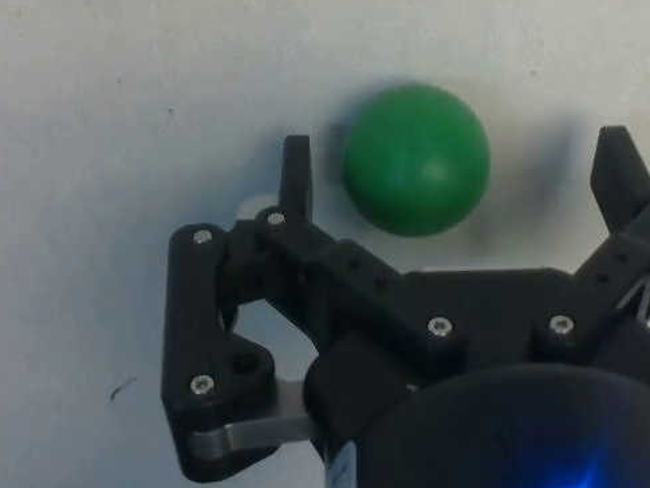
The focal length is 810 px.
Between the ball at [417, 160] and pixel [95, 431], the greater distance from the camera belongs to pixel [95, 431].
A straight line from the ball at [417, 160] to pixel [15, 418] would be 21 cm long.
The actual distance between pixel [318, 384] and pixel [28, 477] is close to 26 cm.
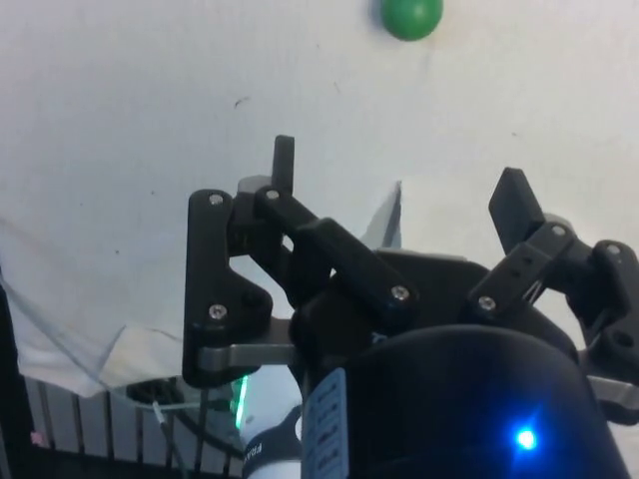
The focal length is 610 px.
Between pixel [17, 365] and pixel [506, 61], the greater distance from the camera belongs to pixel [17, 365].
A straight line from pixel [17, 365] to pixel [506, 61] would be 63 cm long.
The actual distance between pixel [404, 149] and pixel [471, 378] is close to 43 cm.
